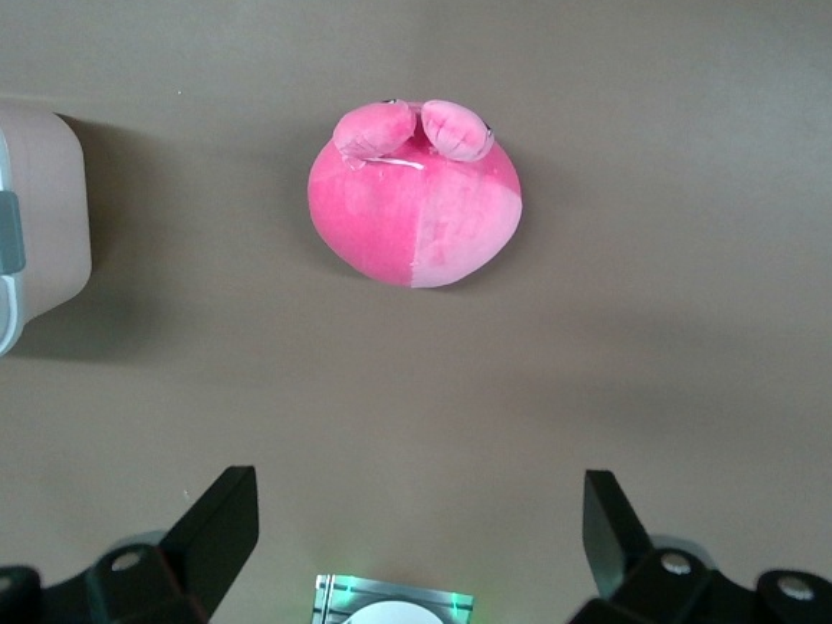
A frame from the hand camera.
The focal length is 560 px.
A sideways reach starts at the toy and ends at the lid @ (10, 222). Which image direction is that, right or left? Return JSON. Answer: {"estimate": "left"}
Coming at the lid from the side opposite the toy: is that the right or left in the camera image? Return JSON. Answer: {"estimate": "left"}
